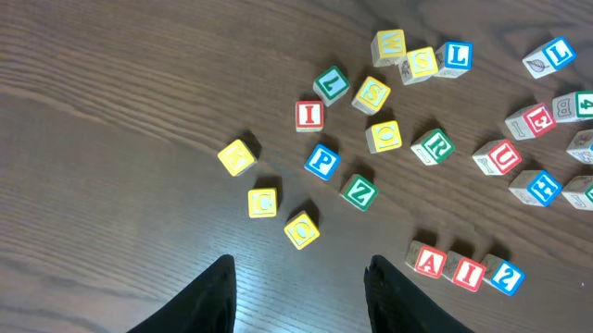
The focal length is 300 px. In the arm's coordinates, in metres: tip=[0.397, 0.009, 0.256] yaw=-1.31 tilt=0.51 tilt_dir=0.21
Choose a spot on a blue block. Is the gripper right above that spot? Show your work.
Blue block: pixel (321, 163)
Spot straight below the gripper: (289, 207)
Offset right in the image: about 0.034 m
Offset up in the image: about 0.051 m
Image right, in the arm's axes = (cos(yaw), sin(yaw)) = (cos(-1.31), sin(-1.31)) = (0.258, -0.966)
Image up, in the arm's axes = (-sin(yaw), cos(yaw)) = (0.966, 0.258)
Move = offset right * image right + offset up * image up = 0.034 * (0.258, -0.966) + 0.051 * (0.966, 0.258) = (0.058, -0.020) m
Goal = tip + move = (0.397, 0.009) + (0.058, -0.020) = (0.455, -0.011) m
Length of the move = sqrt(0.058^2 + (-0.020)^2) = 0.061 m
Lined up (within 0.02 m)? 0.061 >= 0.02, so no
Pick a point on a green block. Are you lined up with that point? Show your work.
Green block: pixel (359, 192)
Spot straight below the gripper: (289, 207)
Offset right in the image: about 0.075 m
Offset up in the image: about 0.019 m
Image right, in the arm's axes = (cos(yaw), sin(yaw)) = (cos(-1.31), sin(-1.31)) = (0.258, -0.966)
Image up, in the arm's axes = (-sin(yaw), cos(yaw)) = (0.966, 0.258)
Move = offset right * image right + offset up * image up = 0.075 * (0.258, -0.966) + 0.019 * (0.966, 0.258) = (0.038, -0.068) m
Goal = tip + move = (0.397, 0.009) + (0.038, -0.068) = (0.435, -0.059) m
Length of the move = sqrt(0.038^2 + (-0.068)^2) = 0.078 m
Lined up (within 0.02 m)? 0.078 >= 0.02, so no
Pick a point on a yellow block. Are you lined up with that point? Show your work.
Yellow block: pixel (262, 195)
Spot straight below the gripper: (289, 207)
Offset right in the image: about -0.030 m
Offset up in the image: about 0.014 m
Image right, in the arm's axes = (cos(yaw), sin(yaw)) = (cos(-1.31), sin(-1.31)) = (0.258, -0.966)
Image up, in the arm's axes = (-sin(yaw), cos(yaw)) = (0.966, 0.258)
Move = offset right * image right + offset up * image up = -0.030 * (0.258, -0.966) + 0.014 * (0.966, 0.258) = (0.006, 0.033) m
Goal = tip + move = (0.397, 0.009) + (0.006, 0.033) = (0.403, 0.042) m
Length of the move = sqrt(0.006^2 + 0.033^2) = 0.034 m
Lined up (within 0.02 m)? 0.034 >= 0.02, so no
